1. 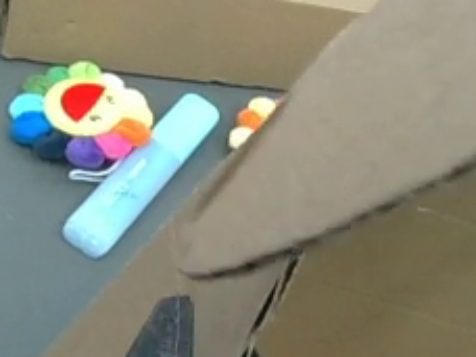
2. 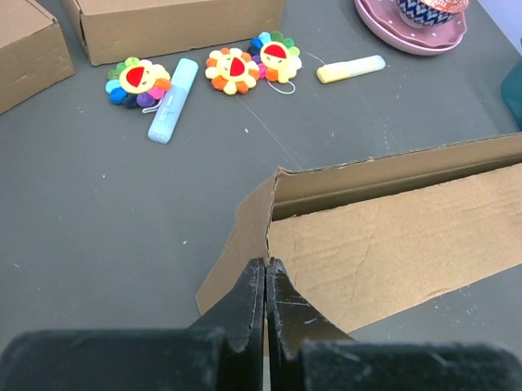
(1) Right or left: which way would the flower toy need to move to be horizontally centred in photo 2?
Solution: Right.
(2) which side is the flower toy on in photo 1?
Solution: Left.
